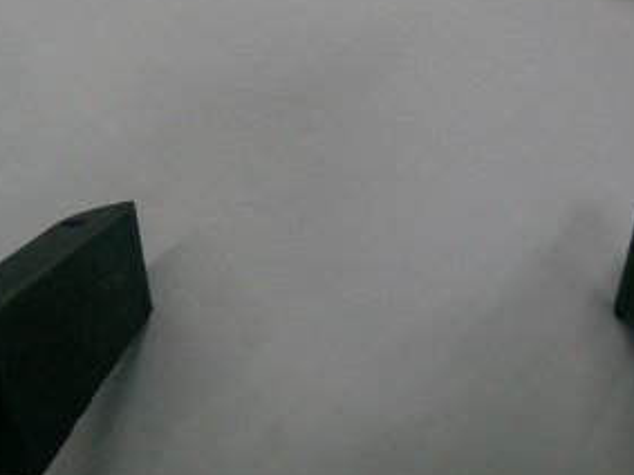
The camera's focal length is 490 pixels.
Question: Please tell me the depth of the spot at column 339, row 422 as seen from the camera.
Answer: 9.0 cm.

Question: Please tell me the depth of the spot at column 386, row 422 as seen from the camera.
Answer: 9.0 cm.

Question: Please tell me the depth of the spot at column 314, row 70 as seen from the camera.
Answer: 12.3 cm.

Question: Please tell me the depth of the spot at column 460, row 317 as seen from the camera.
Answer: 9.7 cm.

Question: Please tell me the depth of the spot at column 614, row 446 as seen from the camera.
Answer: 8.6 cm.

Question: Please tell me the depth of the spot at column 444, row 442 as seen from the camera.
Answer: 8.8 cm.

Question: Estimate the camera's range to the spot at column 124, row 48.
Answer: 12.8 cm.

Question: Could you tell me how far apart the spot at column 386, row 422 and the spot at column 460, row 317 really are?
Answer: 2.5 cm.

